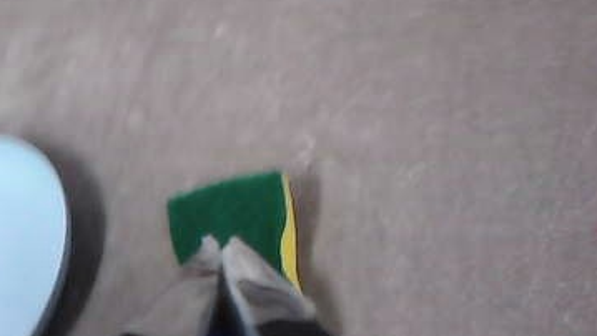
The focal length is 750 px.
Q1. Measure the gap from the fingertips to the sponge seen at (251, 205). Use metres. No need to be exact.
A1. 0.25 m

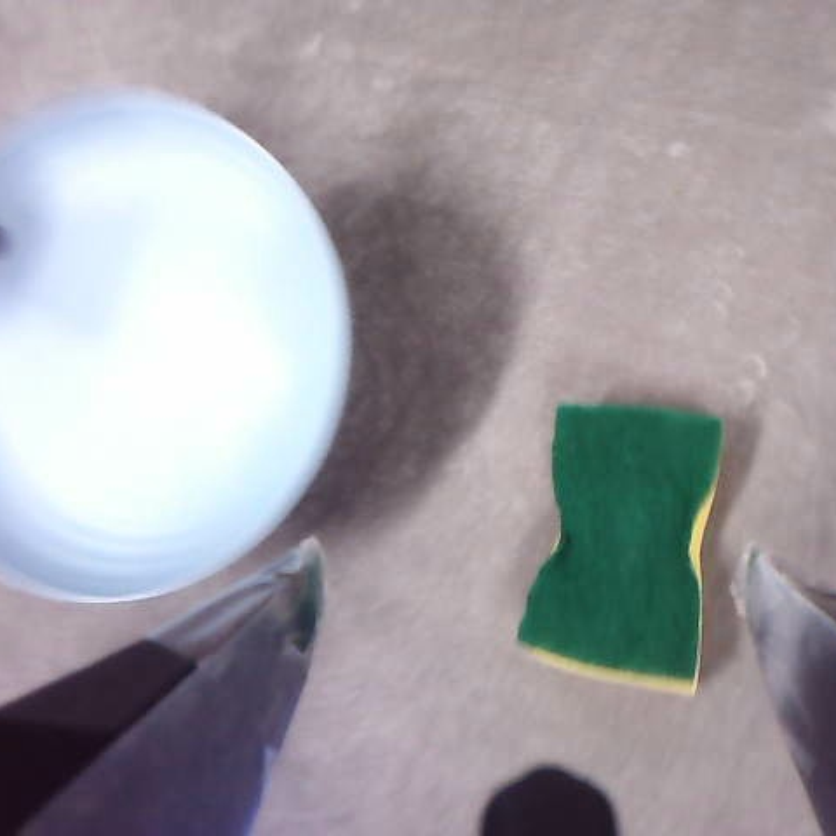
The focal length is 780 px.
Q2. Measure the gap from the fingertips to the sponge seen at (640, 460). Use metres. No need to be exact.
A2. 0.17 m

